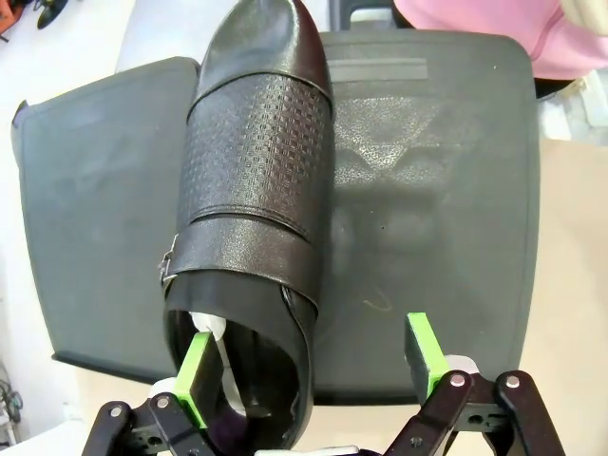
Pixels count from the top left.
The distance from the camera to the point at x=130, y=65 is one hundred forty-five centimetres.
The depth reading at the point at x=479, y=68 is seventeen centimetres.
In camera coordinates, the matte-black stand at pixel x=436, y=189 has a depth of nineteen centimetres.
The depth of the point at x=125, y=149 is twenty-two centimetres.
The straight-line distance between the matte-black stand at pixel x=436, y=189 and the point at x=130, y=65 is one hundred seventy-nine centimetres.
